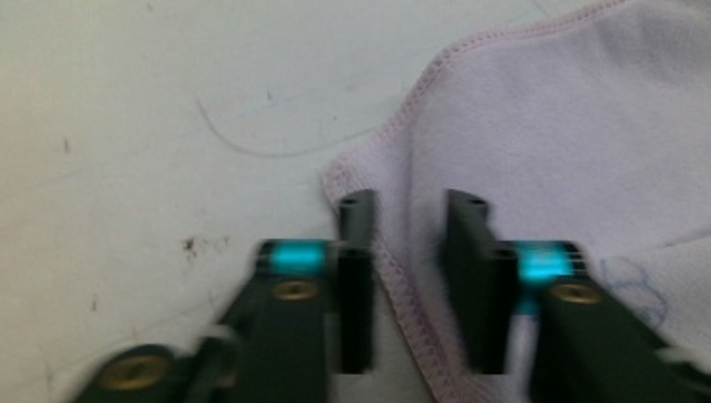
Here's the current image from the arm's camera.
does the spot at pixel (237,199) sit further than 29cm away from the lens no
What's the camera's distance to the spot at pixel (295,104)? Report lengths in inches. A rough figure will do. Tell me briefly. The spot at pixel (295,104) is at a depth of 6in.
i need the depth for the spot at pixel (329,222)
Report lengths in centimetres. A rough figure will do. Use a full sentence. The camera is separated from the spot at pixel (329,222) by 12cm.
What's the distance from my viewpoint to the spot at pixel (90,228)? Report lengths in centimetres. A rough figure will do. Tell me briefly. The spot at pixel (90,228) sits 12cm from the camera.
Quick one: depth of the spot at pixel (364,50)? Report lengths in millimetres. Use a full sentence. Seen from the camera, the spot at pixel (364,50) lies at a depth of 159mm.
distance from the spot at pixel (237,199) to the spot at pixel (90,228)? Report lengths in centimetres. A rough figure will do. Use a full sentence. The real-world distance between the spot at pixel (237,199) and the spot at pixel (90,228) is approximately 4cm.
